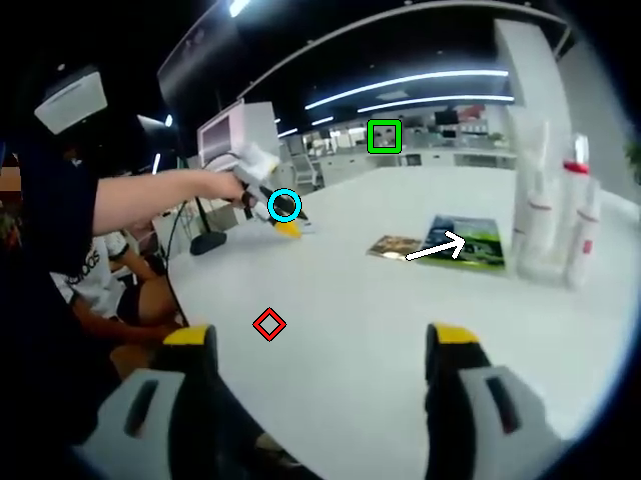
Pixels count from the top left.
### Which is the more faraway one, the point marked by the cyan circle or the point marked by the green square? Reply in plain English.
the point marked by the green square

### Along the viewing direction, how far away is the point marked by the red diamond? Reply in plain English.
I'd estimate 0.20 meters.

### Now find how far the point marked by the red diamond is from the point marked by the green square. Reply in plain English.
Best guess: 4.98 meters.

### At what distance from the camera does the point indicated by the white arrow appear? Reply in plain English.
The camera is 0.24 meters from the point indicated by the white arrow.

